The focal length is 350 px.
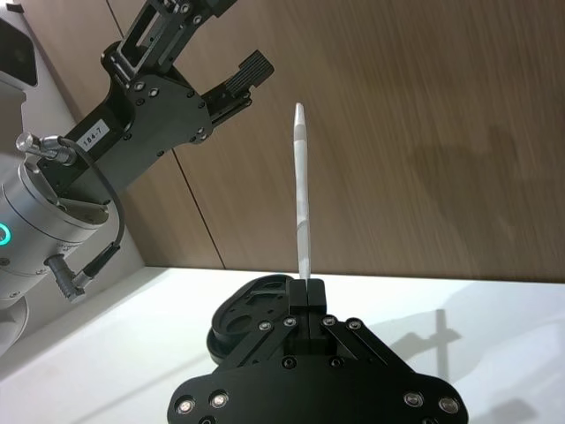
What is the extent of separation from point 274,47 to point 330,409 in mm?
383

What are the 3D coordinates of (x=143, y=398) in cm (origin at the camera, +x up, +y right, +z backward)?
(-21.3, -16.1, -39.2)

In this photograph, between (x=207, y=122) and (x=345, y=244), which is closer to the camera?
(x=207, y=122)

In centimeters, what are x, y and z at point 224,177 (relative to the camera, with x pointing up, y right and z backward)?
(5.5, -9.5, -55.7)

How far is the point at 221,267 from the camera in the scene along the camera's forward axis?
2.254ft

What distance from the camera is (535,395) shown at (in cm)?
23.2

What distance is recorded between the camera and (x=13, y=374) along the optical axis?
1.879 ft

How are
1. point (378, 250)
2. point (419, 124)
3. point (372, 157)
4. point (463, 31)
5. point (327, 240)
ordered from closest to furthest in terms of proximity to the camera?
point (463, 31) < point (419, 124) < point (372, 157) < point (378, 250) < point (327, 240)

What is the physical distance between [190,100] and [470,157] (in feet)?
0.83

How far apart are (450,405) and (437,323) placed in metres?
0.26

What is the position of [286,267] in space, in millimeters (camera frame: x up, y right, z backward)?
(-89, 4, -562)

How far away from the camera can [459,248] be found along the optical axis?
1.200 feet

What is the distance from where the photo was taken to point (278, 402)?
0.328 ft

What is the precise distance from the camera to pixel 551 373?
0.795ft

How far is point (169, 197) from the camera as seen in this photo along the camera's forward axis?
2.271 ft

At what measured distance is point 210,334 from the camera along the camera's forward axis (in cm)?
25.9

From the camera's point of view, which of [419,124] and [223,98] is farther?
[419,124]

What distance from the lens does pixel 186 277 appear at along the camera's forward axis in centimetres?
70.0

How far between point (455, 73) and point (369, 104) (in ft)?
0.28

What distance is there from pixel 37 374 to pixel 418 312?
58.2 cm

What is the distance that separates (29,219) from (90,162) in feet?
0.15

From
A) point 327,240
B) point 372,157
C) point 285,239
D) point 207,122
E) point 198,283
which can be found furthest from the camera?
point 198,283

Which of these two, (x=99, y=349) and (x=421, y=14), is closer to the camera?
(x=421, y=14)
